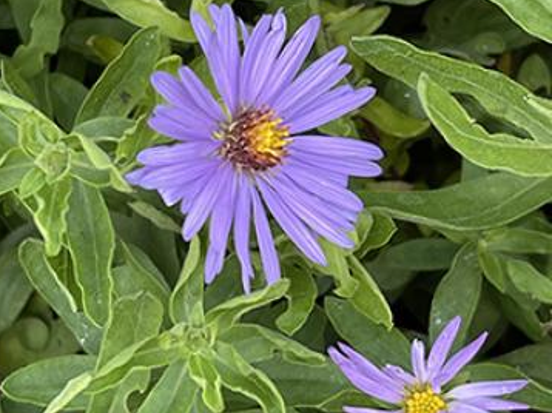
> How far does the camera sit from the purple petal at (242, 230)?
352 mm
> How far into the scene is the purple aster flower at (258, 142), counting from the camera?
363 mm
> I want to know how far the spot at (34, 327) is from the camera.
441 mm
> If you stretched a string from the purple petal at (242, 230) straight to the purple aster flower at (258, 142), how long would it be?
18 mm
